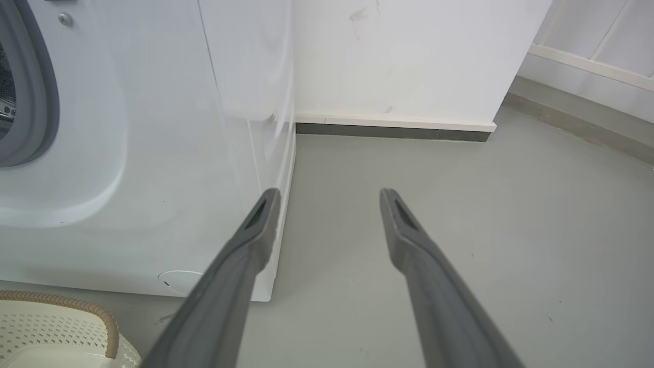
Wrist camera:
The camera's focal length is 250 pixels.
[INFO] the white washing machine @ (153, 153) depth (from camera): 216 mm
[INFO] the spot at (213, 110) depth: 189 mm
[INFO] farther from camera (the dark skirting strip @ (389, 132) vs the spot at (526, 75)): the spot at (526, 75)
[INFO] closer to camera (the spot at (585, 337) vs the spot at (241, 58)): the spot at (241, 58)
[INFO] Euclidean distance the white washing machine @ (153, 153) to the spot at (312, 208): 460 mm
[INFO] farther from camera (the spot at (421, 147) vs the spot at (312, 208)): the spot at (421, 147)
